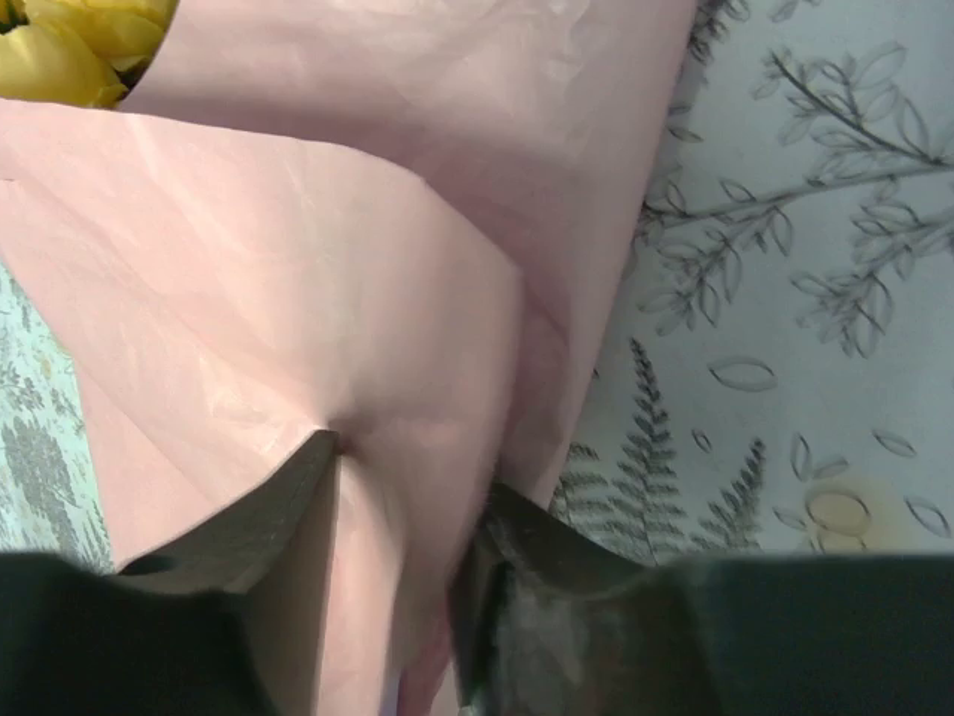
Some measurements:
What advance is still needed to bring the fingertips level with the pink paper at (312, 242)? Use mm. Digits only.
16

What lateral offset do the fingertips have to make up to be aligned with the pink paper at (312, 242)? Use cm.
1.4 to the left

